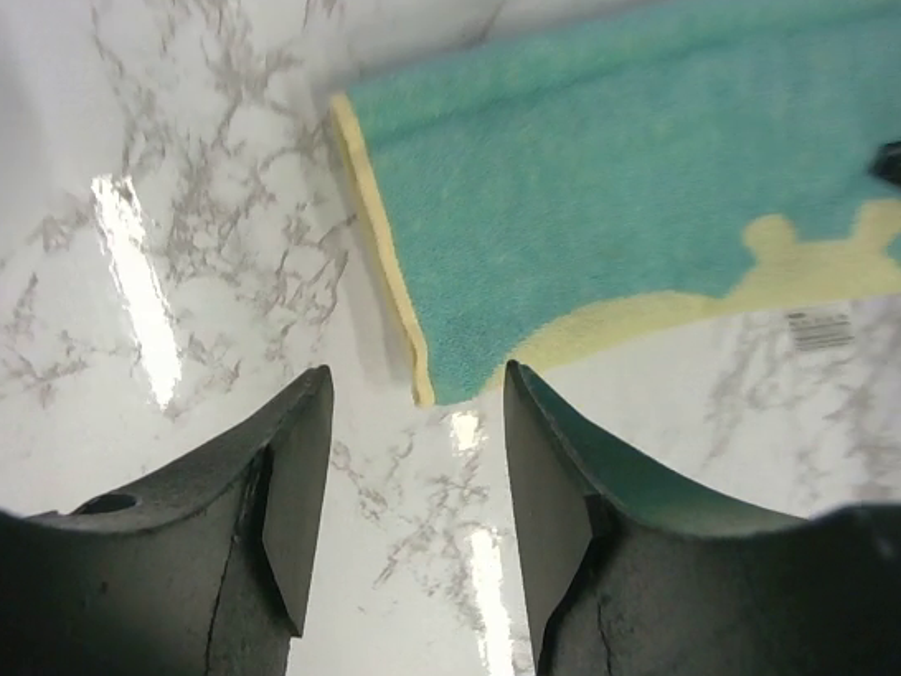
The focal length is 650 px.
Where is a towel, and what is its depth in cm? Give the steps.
Pixel: (586, 187)
Endpoints: (628, 14), (699, 319)
Apparent size = sqrt((699 - 628)**2 + (319 - 14)**2) = 313 px
Physical size ~ 13.5 cm
Distance from the camera = focal length * physical size / apparent size = 650 * 13.5 / 313 = 28.0 cm
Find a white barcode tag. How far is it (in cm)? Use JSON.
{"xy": [817, 327], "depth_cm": 34.7}
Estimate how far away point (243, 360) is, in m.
0.27
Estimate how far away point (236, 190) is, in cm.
25.4
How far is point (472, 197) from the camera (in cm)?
26.0
